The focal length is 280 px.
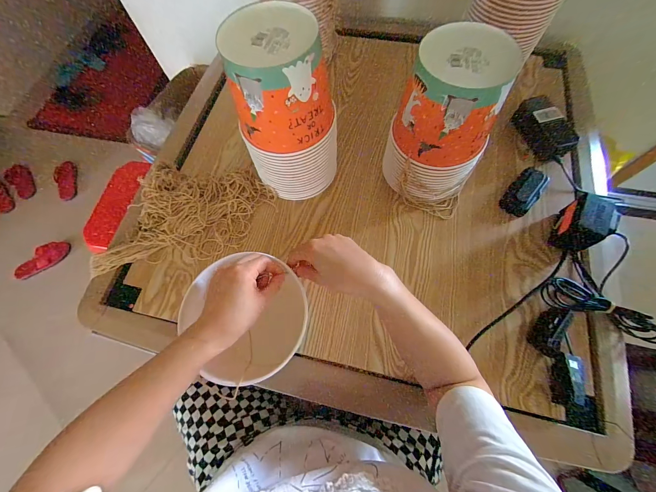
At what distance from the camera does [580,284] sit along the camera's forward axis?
45.5cm

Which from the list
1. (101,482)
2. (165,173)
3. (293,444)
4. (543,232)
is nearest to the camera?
(101,482)

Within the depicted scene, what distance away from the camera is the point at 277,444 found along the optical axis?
42.1 centimetres

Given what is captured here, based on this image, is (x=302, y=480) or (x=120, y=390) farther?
(x=302, y=480)

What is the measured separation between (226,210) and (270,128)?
0.208 m

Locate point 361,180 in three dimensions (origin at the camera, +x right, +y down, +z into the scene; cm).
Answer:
(7.0, -13.8, 58.1)

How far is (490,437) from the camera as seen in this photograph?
277 mm

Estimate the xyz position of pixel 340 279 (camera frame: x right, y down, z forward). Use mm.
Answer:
(14, 38, 322)

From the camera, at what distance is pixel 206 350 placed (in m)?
0.299

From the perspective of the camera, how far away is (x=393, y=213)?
0.546 m

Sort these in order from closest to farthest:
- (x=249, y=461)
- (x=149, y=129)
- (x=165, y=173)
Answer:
1. (x=249, y=461)
2. (x=165, y=173)
3. (x=149, y=129)

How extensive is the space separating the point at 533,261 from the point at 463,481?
1.244 feet

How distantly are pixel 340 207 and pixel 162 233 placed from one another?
34.5 cm

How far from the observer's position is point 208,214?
53.6cm

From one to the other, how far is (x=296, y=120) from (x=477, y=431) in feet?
1.415

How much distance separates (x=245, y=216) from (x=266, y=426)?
0.413 m

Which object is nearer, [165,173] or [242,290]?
[242,290]

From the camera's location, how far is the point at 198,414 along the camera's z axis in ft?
1.808

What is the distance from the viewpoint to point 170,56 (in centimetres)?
104.4

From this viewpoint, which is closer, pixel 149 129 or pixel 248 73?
pixel 248 73

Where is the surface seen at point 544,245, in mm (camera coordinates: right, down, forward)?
(385, -1, 496)

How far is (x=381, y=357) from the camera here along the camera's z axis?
1.478 ft

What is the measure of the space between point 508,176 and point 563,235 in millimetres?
151
